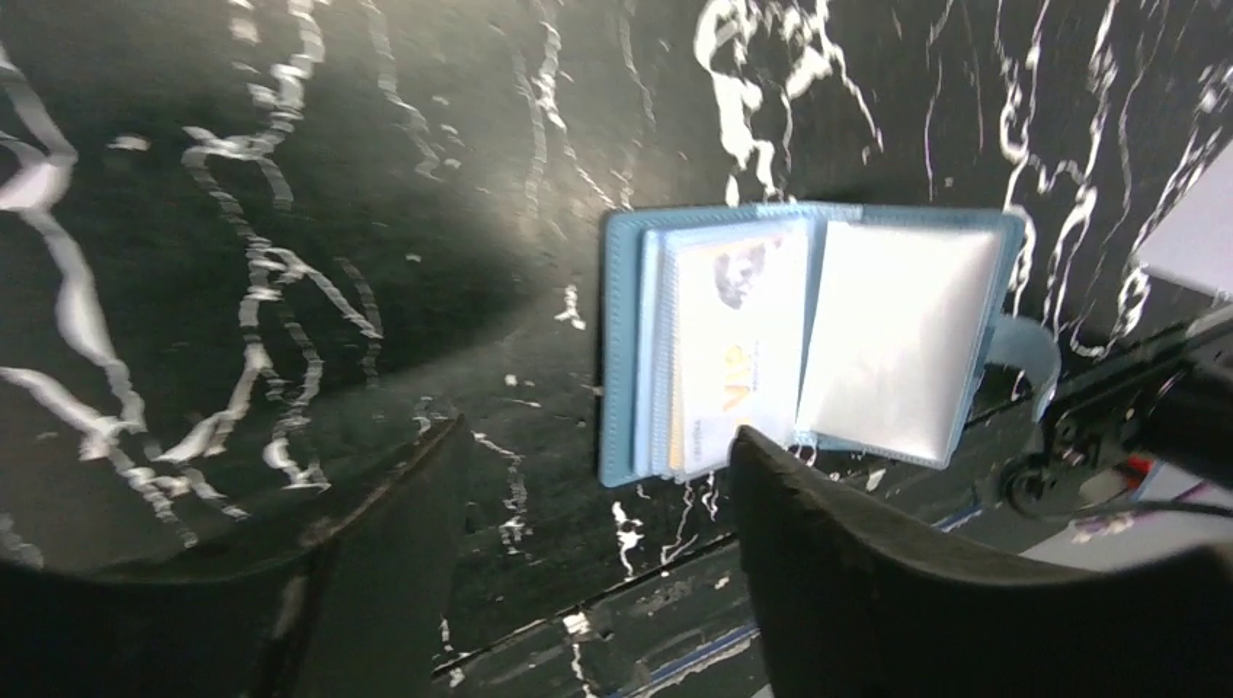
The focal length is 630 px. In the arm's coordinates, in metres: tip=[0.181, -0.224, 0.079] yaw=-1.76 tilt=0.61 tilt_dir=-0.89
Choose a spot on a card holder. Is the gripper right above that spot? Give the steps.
Card holder: pixel (896, 327)
Going straight down, the gripper lands at: (512, 330)
Offset right in the image ≈ 0.144 m
Offset up in the image ≈ -0.012 m
Image right, in the arm's axes = (cos(yaw), sin(yaw)) = (cos(-1.76), sin(-1.76)) = (-0.188, -0.982)
Image up, in the arm's axes = (-sin(yaw), cos(yaw)) = (0.982, -0.188)
Move = offset right * image right + offset up * image up = 0.144 * (-0.188, -0.982) + (-0.012) * (0.982, -0.188) = (-0.039, -0.139) m
New position = tip + move = (0.181, -0.224) + (-0.039, -0.139) = (0.142, -0.363) m
Distance to move = sqrt((-0.039)^2 + (-0.139)^2) = 0.144 m
Lined up (within 0.02 m)? 0.144 >= 0.02, so no
